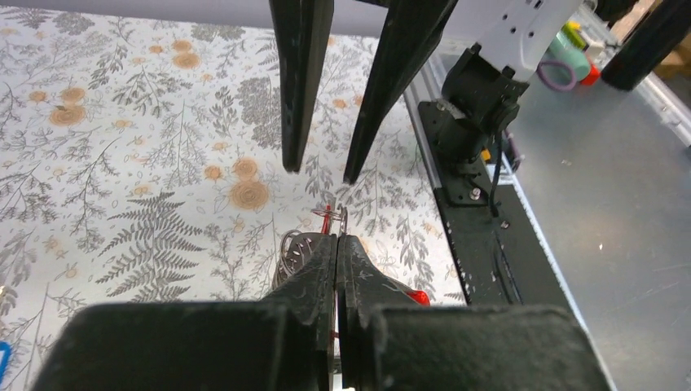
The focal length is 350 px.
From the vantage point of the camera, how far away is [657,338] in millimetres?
388

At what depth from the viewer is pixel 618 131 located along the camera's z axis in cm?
60.7

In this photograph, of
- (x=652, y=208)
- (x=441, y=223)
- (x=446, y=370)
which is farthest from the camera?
(x=652, y=208)

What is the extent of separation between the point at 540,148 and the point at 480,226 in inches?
8.15

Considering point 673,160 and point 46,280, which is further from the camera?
point 673,160

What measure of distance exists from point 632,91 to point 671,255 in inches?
15.64

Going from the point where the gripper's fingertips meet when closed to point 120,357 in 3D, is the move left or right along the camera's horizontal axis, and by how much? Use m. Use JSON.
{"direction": "left", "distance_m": 0.018}

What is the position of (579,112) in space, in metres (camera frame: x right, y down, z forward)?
(0.417, -0.155, 0.622)

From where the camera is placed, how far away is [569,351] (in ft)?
0.100

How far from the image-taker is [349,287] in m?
0.087

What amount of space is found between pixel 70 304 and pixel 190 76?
0.350 meters

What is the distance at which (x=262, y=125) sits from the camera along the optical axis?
0.489m

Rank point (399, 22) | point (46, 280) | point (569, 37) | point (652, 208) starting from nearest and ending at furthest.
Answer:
point (399, 22) → point (46, 280) → point (652, 208) → point (569, 37)

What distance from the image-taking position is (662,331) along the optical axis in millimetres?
393

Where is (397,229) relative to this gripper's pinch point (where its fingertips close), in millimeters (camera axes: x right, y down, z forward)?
(63, 18, 274)

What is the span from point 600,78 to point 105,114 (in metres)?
0.877

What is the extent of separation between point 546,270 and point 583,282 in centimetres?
4.6

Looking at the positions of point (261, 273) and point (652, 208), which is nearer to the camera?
point (261, 273)

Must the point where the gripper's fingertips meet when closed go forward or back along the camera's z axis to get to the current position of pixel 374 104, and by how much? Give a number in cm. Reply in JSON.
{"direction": "back", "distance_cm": 3.8}

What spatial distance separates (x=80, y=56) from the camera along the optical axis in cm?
51.4

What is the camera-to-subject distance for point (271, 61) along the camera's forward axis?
57.7 centimetres

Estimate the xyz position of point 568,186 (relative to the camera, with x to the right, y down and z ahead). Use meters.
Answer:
(0.324, -0.019, 0.509)

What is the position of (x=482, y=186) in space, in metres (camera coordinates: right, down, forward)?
(0.184, -0.018, 0.475)

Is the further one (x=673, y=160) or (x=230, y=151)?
(x=673, y=160)

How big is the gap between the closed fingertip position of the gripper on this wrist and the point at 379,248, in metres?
0.261

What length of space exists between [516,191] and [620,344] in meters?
0.209

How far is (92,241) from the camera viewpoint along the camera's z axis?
356 mm
